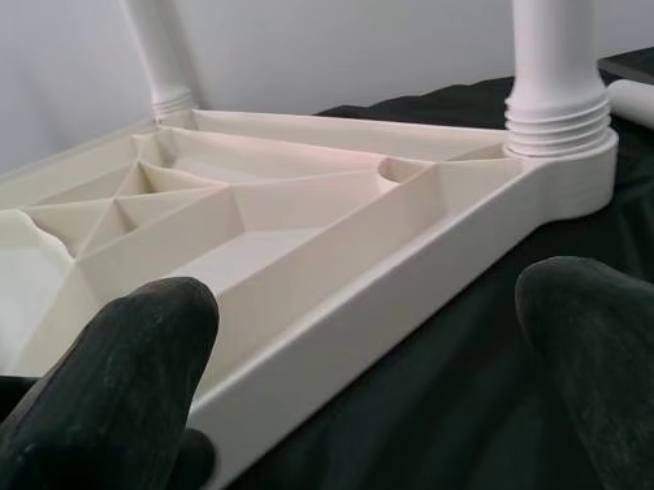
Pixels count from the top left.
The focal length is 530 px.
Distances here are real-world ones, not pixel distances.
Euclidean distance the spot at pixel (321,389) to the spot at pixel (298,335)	0.030 metres.
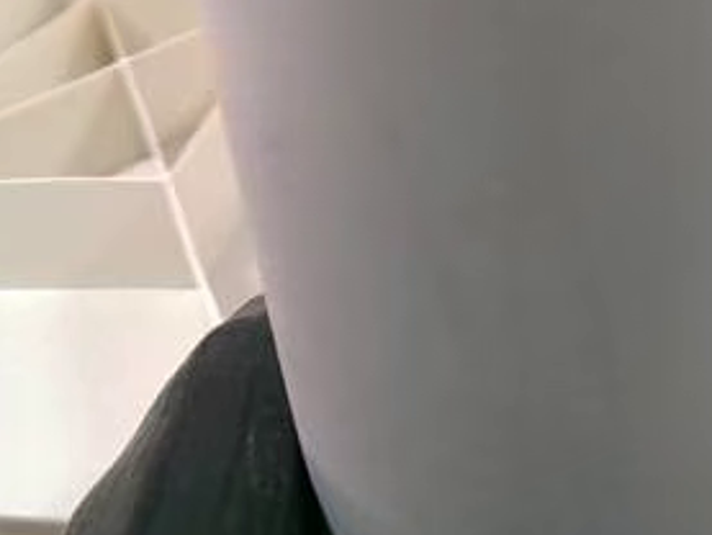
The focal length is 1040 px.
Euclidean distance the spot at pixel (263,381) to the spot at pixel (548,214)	0.026 metres.
